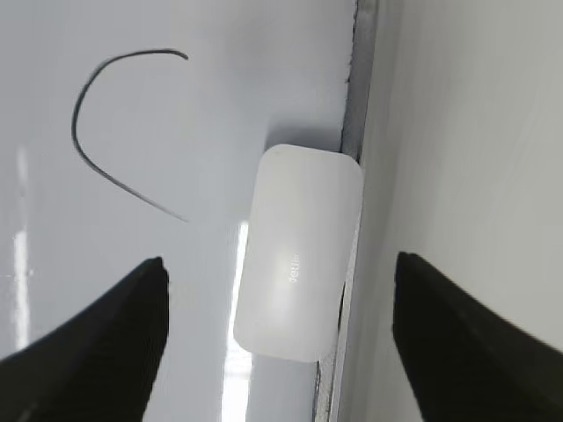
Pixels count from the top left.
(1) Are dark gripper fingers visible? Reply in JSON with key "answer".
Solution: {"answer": "yes"}
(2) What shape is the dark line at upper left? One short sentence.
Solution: It is an open curve, like a hook or a letter C.
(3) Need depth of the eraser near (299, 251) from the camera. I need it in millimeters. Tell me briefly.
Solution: Close to 287 millimetres.
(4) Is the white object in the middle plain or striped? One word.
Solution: Plain
